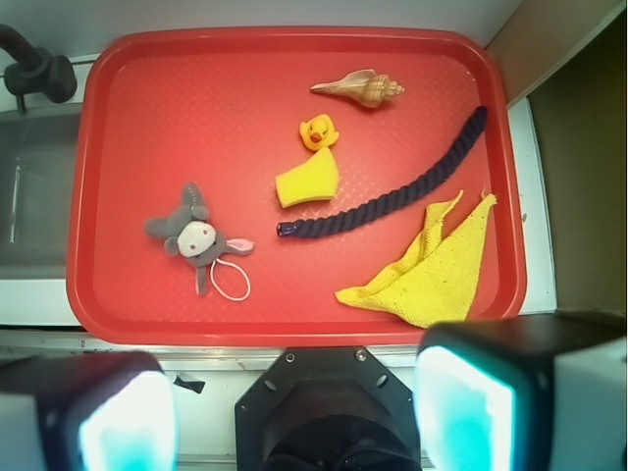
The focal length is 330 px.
1. Estimate the distance between the camera and the yellow sponge wedge seen at (307, 181). Tell me briefly.
Around 27.6 cm.
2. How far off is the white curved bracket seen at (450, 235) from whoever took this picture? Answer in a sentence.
This photo doesn't show any white curved bracket.
3. Can you see a red plastic tray? Yes or no?
Yes
4. Give a pixel on the crumpled yellow cloth, and its distance along the optical axis in centimetres.
(432, 269), 27.9 cm
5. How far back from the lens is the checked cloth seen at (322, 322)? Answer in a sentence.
I can't spot any checked cloth.
6. Would you say the spot at (251, 360) lies more than 20 cm from where the camera is? Yes or no?
Yes
7. In this picture, how far from the camera is the spot at (98, 165)? Answer in a sentence.
I'd say 30.4 cm.
